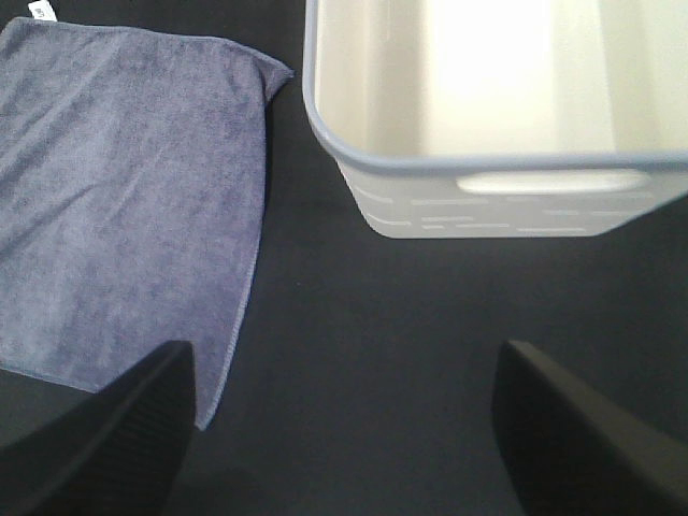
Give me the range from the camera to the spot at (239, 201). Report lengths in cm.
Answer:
48.7 centimeters
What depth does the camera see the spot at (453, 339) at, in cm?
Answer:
43.8 centimeters
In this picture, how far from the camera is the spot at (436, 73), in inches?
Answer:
18.9 inches
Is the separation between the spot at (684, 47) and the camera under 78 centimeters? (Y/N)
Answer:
Y
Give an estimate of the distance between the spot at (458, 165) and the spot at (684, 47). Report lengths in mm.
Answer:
229 millimeters
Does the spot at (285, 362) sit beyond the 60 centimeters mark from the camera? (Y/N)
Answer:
N
